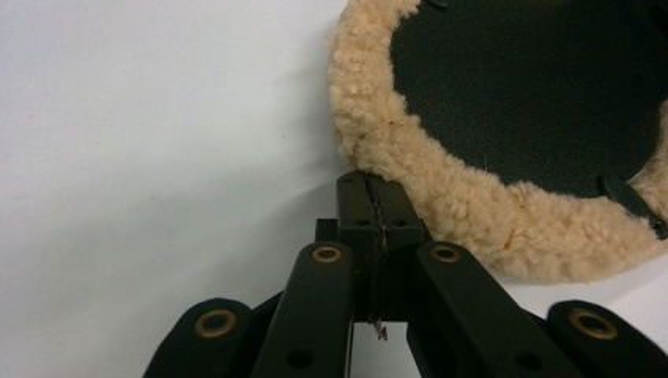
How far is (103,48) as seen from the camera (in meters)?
0.14

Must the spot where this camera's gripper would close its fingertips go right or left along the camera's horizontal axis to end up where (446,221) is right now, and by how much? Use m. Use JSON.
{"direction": "right", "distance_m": 0.021}

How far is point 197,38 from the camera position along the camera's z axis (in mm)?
142

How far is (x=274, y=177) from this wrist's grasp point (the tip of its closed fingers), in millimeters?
32

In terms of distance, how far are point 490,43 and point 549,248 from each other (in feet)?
0.24

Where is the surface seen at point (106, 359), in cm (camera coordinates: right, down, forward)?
(-6.3, 4.7, 9.3)

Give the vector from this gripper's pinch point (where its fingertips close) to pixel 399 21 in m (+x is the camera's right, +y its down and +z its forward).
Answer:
(0.013, -0.061, 0.007)

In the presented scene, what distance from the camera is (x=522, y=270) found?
3.50 inches

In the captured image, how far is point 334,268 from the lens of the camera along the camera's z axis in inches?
2.58

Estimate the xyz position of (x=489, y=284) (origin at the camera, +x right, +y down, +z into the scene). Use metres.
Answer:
(0.028, 0.017, 0.061)

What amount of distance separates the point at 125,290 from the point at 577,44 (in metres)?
0.17

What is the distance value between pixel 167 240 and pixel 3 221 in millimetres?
51

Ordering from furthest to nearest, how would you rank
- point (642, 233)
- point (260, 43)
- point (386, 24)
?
point (260, 43) → point (386, 24) → point (642, 233)

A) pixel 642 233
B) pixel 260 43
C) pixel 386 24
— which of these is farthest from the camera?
pixel 260 43

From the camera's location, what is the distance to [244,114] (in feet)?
0.42

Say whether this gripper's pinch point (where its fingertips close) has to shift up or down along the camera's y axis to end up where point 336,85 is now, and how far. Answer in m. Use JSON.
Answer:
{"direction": "up", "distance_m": 0.034}

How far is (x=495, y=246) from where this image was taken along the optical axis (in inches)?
3.55

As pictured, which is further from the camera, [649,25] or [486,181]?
[649,25]

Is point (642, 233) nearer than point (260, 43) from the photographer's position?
Yes

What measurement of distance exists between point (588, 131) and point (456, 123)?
4.2cm

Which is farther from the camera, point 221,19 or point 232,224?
point 221,19

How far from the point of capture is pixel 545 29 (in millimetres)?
125

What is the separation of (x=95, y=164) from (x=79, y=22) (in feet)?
0.23

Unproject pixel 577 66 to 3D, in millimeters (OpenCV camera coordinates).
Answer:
(85, -43, 118)

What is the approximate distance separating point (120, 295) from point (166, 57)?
0.09 metres

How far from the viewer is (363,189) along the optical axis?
0.297 feet

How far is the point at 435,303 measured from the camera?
6.1 centimetres
